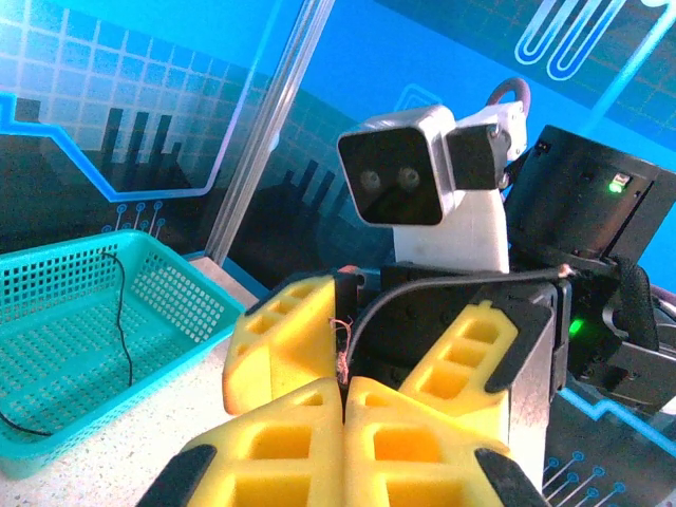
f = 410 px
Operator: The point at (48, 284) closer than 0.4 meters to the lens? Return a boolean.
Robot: False
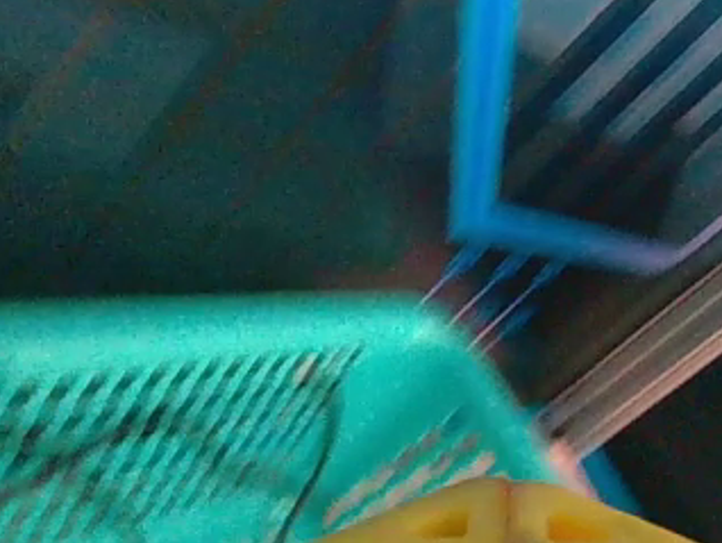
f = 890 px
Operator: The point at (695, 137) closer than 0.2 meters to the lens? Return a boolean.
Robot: False
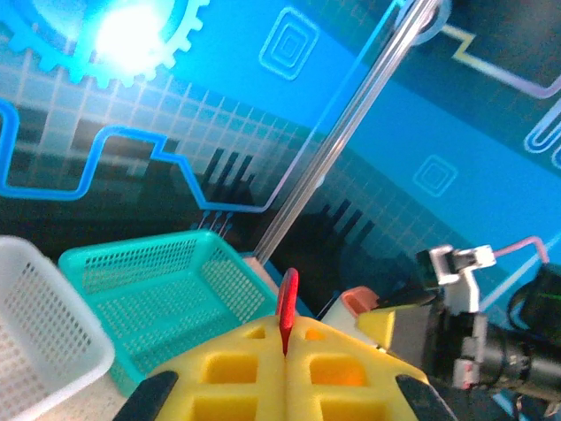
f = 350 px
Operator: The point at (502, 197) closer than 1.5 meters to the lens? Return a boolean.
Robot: True
